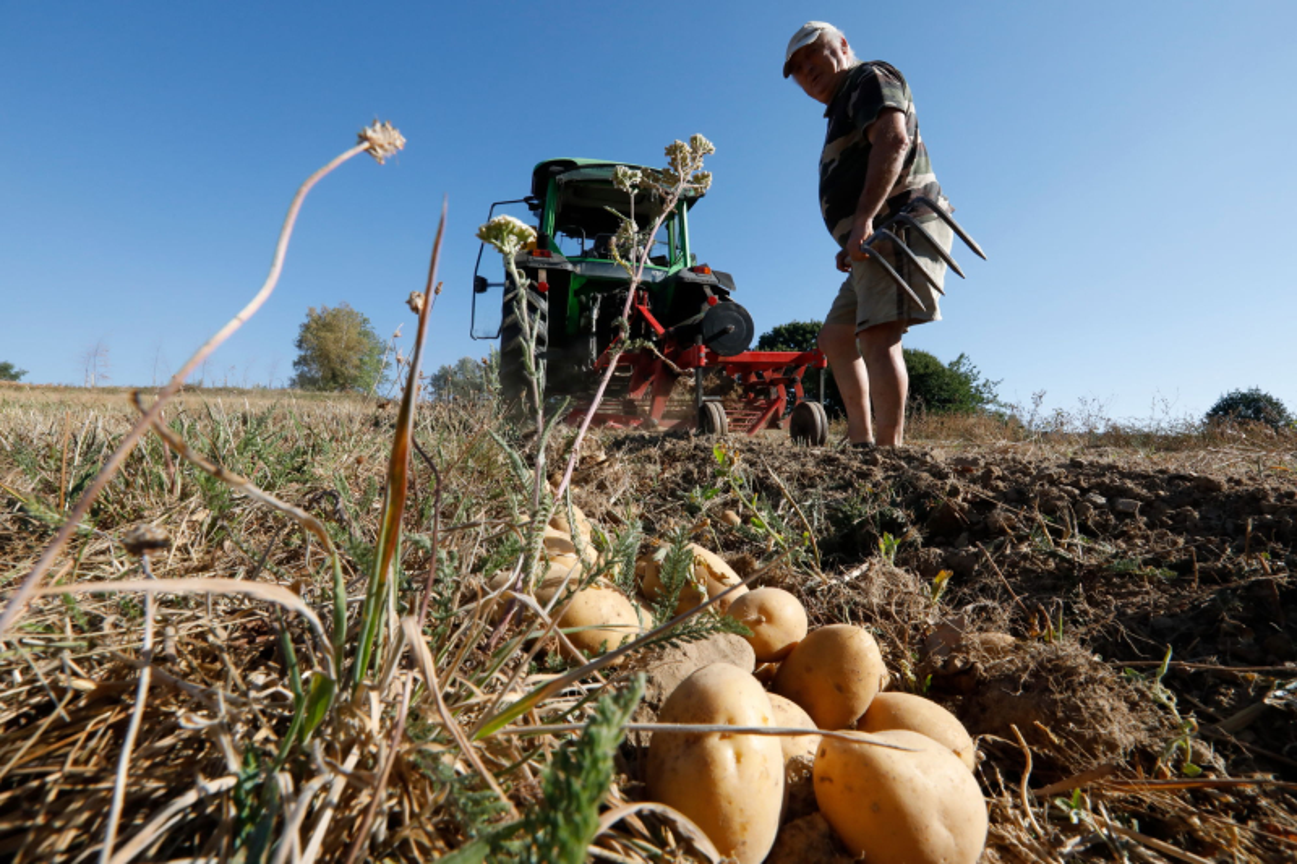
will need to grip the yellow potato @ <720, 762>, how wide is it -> Approx. 2.3 in.
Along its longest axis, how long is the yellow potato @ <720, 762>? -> Approx. 3.3 in.
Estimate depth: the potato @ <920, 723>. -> Approx. 15.0 in.
